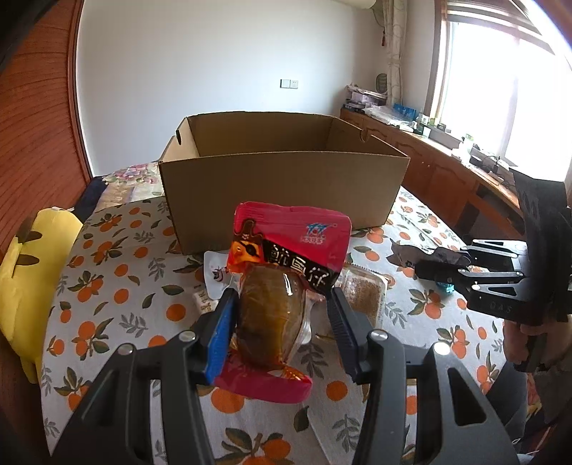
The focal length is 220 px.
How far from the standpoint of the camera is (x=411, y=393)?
14.0 cm

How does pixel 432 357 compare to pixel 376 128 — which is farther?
pixel 376 128

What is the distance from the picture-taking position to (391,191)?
0.284 m

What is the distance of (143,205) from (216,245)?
7.38 inches

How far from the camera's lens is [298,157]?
0.206 metres

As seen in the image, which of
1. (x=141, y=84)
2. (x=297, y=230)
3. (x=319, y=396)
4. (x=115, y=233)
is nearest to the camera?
(x=297, y=230)

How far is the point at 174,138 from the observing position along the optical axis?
230 mm

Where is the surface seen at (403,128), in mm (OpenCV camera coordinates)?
(925, -844, 1367)

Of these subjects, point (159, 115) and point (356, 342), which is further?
point (159, 115)

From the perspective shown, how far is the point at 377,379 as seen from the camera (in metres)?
0.053

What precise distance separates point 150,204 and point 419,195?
63.07 inches

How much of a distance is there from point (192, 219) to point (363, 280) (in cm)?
19.4

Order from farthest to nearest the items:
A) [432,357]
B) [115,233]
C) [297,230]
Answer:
1. [115,233]
2. [297,230]
3. [432,357]

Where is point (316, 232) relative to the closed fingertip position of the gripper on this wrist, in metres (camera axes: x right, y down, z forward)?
(0.018, -0.037, -0.012)

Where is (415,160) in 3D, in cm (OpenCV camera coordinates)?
(94.1, -55.1, 130.4)

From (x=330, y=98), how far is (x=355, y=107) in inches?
10.93

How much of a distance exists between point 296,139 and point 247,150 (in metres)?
0.102

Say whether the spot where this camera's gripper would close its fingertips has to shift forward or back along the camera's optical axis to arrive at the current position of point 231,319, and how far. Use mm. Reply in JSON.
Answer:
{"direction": "back", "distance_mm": 33}

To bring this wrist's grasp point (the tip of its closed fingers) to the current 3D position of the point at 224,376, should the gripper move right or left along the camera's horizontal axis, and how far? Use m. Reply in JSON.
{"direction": "left", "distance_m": 0.030}

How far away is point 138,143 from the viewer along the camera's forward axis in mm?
1509

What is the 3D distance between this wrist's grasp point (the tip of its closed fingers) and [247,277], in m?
0.030

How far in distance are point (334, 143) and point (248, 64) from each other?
1663mm

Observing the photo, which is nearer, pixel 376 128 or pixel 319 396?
pixel 319 396

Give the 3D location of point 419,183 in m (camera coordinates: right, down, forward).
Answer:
(0.967, -0.383, 1.325)

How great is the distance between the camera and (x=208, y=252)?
0.778 ft

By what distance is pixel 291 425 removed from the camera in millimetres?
125

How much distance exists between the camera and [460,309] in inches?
8.39
